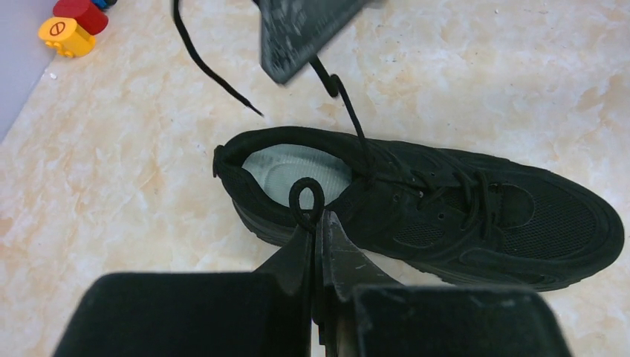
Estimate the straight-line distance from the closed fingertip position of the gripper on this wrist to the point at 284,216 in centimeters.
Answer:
6.8

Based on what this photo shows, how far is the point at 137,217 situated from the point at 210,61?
0.202m

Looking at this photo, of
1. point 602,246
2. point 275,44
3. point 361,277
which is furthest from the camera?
point 602,246

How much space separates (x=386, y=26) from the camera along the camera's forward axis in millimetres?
358

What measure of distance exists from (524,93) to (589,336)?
206 mm

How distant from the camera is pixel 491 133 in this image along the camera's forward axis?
0.960 feet

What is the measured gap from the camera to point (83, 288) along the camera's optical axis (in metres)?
0.324

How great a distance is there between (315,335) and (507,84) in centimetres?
31.9

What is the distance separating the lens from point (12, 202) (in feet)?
1.254

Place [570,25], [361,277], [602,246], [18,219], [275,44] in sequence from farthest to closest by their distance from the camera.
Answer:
[18,219] → [570,25] → [602,246] → [275,44] → [361,277]

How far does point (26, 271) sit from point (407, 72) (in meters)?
0.461

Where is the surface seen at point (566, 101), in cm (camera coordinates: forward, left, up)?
(28.8, -22.4, 7.0)

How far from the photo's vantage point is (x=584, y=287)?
0.239 metres

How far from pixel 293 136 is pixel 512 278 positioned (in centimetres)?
17.6

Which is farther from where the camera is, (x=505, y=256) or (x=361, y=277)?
(x=505, y=256)

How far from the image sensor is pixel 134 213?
0.342 metres

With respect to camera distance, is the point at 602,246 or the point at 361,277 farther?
the point at 602,246

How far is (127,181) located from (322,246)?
338mm

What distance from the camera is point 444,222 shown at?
0.198 metres

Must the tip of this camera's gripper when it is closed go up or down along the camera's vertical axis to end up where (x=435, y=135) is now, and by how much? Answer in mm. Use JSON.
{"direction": "up", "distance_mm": 60}

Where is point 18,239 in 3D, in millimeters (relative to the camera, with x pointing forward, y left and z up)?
(362, 343, -69)

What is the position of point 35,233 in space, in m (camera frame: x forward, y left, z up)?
(0.360, 0.323, -0.063)

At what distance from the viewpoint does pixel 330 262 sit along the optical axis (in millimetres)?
88

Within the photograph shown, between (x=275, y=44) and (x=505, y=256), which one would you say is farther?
(x=505, y=256)

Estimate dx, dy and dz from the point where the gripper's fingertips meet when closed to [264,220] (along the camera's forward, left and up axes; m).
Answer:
(0.068, 0.038, -0.009)

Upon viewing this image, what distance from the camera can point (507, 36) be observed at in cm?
32.2

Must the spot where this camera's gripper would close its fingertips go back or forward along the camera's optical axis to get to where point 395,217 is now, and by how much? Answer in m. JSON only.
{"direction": "forward", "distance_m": 0.049}
